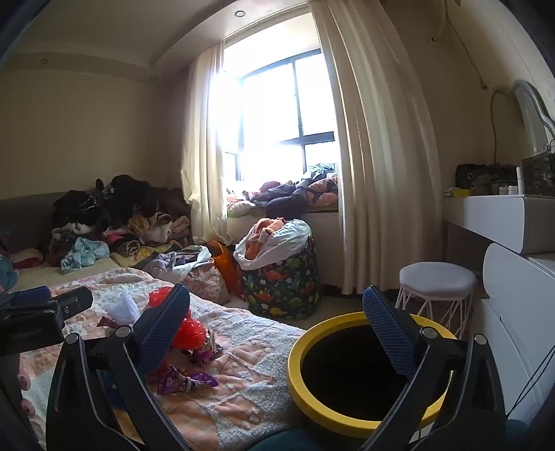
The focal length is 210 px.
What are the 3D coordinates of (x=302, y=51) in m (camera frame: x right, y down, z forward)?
(0.350, -2.277, 2.045)

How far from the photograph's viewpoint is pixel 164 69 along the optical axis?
1.95m

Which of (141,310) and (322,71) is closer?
(141,310)

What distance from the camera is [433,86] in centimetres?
90.1

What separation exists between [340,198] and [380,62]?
1.03m

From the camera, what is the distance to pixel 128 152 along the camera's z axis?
2.09 m

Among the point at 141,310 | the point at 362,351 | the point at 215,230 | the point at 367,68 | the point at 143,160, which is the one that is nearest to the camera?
the point at 362,351

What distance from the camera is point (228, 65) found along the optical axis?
2.23m

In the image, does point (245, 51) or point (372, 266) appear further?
point (245, 51)

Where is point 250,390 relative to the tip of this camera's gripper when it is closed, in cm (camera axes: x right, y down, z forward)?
(-3.7, 19.2, 10.2)

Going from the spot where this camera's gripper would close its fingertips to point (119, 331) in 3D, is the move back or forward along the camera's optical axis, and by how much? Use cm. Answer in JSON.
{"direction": "back", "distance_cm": 6.9}

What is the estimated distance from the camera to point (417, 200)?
3.385ft

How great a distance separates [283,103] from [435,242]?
7.352ft

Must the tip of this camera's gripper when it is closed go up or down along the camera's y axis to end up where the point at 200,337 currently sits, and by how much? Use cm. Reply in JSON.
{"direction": "down", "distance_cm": 13.0}

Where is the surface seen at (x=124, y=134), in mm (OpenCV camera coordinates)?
(-1933, -1186, 2020)

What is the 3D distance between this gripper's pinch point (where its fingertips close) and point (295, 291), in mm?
1158

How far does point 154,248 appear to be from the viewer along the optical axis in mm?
1624

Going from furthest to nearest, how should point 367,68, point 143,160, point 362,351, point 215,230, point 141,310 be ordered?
1. point 143,160
2. point 215,230
3. point 367,68
4. point 141,310
5. point 362,351

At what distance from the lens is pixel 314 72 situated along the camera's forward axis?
2058mm

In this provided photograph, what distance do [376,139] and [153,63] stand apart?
8.934ft

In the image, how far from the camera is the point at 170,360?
0.880 ft

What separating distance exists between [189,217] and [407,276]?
186.6cm

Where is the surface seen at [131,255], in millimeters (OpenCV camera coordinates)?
(-1178, 233, 1440)

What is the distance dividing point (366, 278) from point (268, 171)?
5.707 feet

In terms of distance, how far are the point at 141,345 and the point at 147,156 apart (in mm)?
2967

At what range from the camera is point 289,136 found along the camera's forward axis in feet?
7.64

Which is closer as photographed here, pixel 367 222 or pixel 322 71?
pixel 367 222
